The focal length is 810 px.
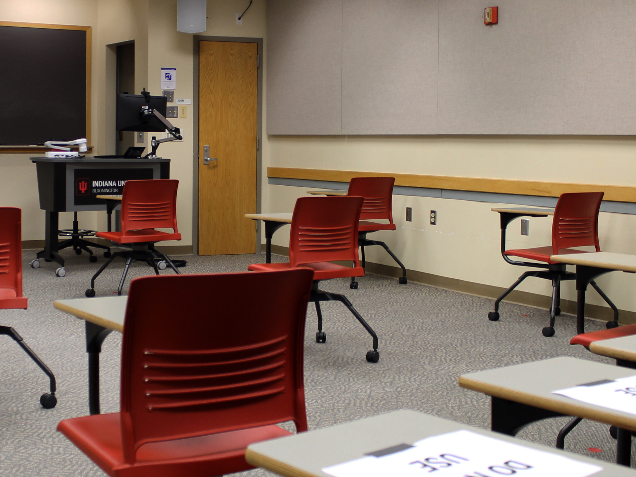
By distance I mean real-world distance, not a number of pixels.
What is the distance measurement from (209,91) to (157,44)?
0.69 m

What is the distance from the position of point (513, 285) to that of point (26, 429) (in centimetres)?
335

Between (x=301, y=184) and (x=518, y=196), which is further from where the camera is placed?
(x=301, y=184)

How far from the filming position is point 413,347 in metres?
4.61

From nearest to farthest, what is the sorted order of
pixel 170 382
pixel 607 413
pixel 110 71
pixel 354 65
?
pixel 607 413 < pixel 170 382 < pixel 354 65 < pixel 110 71

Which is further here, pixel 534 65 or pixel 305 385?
pixel 534 65

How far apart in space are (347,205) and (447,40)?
2.79 m

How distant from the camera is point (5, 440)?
9.85 ft

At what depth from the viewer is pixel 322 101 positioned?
7.81m

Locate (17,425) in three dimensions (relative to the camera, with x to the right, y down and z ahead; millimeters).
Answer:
(-1203, 748, 3175)

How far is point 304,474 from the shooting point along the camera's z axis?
3.31 feet

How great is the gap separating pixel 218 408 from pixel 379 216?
5014 mm

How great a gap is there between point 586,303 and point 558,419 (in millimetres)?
2288

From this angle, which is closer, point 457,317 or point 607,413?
point 607,413

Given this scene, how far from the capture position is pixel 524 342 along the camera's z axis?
4.81 m

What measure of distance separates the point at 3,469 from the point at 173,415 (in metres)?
1.34

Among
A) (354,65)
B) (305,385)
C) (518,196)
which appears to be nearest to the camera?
(305,385)

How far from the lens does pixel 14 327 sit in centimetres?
494

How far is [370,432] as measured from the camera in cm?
119

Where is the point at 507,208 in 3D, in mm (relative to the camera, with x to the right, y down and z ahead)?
(1320, -211, 5695)

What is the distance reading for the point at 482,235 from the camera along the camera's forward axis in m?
6.37

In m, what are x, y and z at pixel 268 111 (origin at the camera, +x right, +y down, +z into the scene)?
(-0.52, -1.34, 8.50)

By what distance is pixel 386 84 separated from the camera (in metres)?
7.09
